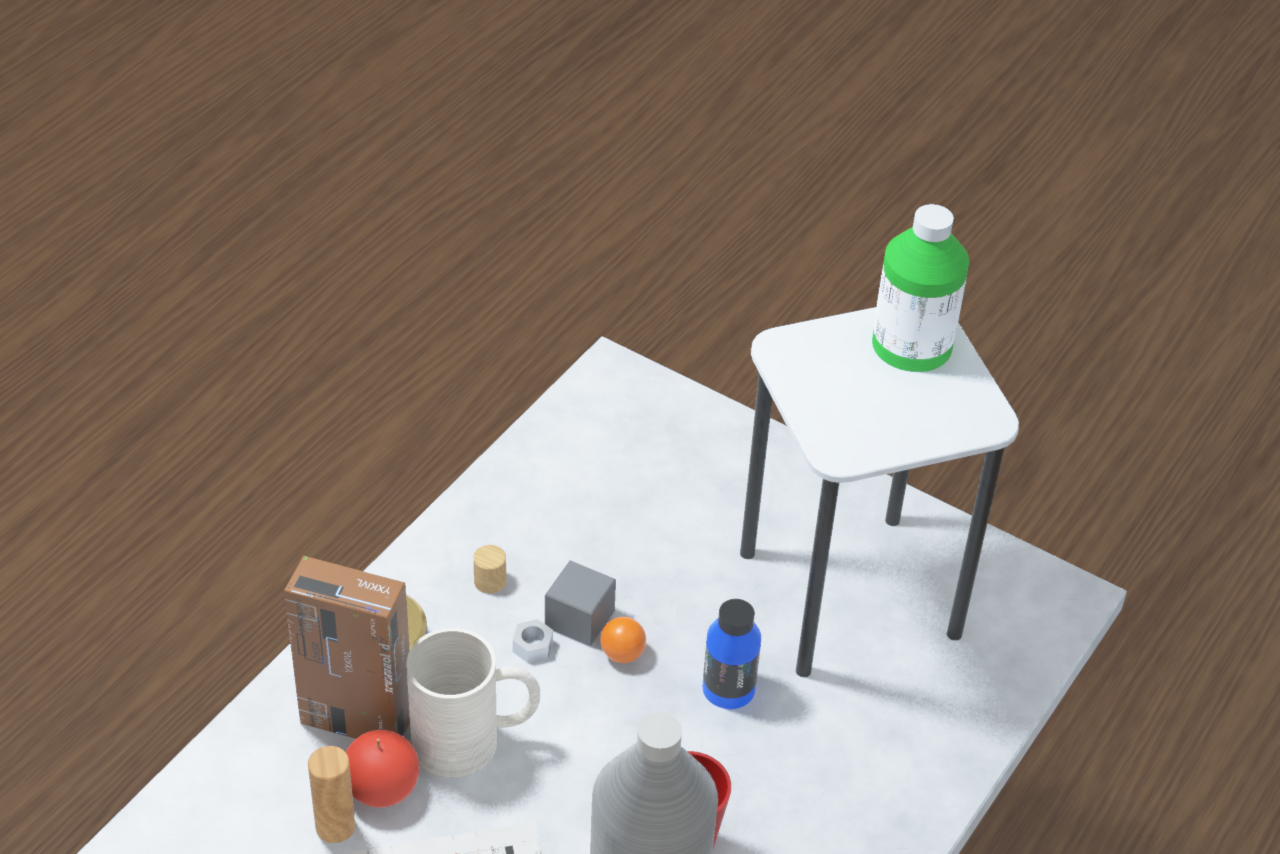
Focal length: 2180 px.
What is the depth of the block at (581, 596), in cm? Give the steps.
Actual size ≈ 6.2 cm
Edges: (565, 635), (593, 570)
Size in the image = √((593 - 565)² + (635 - 570)²) = 71 px
Distance from the camera = focal length × actual size / size in the image = 2180 × 6.2 / 71 = 190.4 cm
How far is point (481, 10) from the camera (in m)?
3.657
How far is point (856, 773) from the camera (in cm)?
182.6
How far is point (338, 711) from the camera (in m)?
1.810
